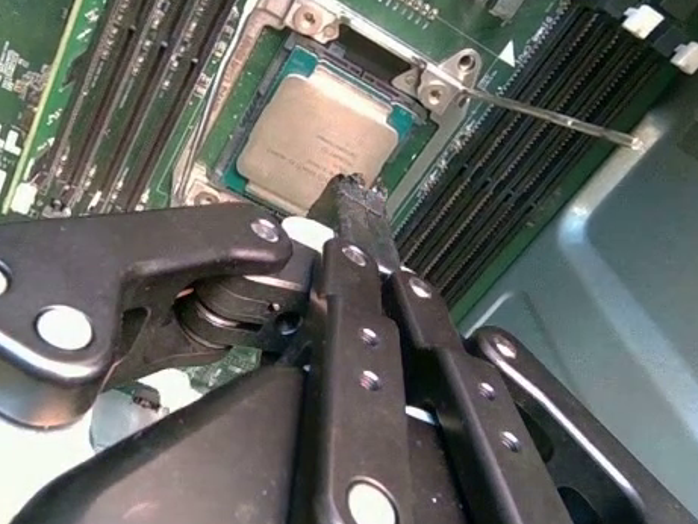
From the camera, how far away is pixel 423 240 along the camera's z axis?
22.5 centimetres

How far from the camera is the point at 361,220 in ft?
0.474

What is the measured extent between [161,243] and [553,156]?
16.0 cm

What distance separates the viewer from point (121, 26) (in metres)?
0.172

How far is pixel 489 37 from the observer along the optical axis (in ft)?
0.615

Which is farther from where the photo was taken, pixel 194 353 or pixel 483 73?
pixel 483 73

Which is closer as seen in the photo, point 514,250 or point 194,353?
point 194,353

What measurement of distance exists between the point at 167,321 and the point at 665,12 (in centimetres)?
17.2

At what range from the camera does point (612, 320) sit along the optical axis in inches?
7.36

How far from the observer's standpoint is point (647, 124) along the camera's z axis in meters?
0.209

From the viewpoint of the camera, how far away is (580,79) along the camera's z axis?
0.643ft

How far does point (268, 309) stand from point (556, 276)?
5.38 inches

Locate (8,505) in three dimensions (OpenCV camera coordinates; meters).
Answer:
(-0.036, 0.026, 0.060)

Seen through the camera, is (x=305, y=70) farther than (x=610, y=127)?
No

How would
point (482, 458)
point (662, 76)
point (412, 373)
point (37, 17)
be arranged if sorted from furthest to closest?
point (662, 76)
point (37, 17)
point (412, 373)
point (482, 458)

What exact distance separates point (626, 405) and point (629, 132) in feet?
0.313

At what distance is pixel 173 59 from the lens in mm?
179

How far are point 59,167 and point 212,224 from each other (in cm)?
11.8

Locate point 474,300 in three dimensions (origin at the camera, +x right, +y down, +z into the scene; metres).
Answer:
(0.049, 0.015, 0.243)

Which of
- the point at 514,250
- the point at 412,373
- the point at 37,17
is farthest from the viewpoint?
the point at 514,250

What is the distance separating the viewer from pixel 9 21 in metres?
0.171

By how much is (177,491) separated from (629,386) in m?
0.146

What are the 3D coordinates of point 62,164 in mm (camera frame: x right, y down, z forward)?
(-96, -33, 192)
